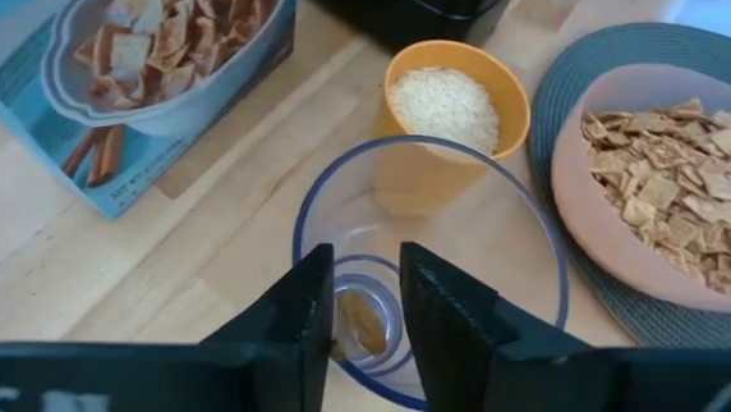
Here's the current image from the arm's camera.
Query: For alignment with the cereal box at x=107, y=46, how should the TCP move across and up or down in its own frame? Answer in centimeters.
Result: 10.2 centimeters to the left; 5.1 centimeters up
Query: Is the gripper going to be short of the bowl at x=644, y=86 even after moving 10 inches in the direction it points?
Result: no
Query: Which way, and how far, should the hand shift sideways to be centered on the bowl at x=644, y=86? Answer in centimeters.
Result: 22.0 centimeters to the right
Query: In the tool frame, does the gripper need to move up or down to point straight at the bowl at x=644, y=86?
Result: up
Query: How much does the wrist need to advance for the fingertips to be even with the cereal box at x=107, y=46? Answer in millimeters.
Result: ~86 millimeters
